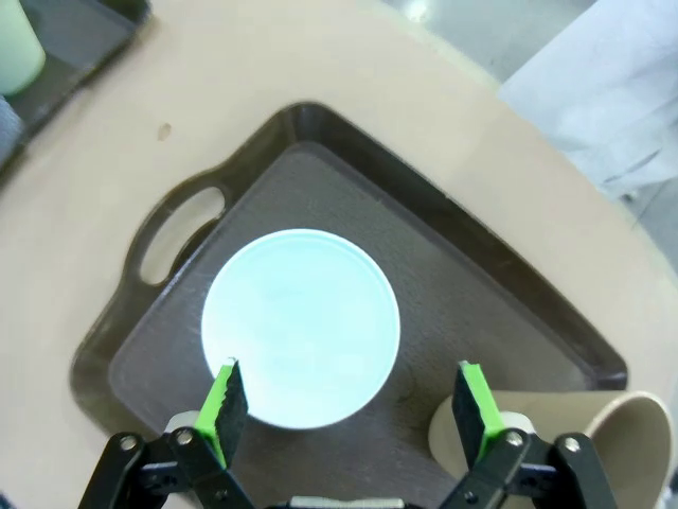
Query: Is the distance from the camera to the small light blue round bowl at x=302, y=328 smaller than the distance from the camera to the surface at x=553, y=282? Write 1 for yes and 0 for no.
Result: 1
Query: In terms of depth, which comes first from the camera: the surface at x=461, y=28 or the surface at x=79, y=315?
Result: The surface at x=79, y=315
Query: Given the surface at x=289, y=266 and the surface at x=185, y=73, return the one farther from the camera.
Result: The surface at x=185, y=73
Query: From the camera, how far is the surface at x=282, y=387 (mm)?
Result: Around 205 millimetres
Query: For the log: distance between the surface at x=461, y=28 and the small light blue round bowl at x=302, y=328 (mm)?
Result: Around 1430 millimetres
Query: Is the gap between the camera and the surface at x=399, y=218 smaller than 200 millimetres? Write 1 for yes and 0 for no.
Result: 0
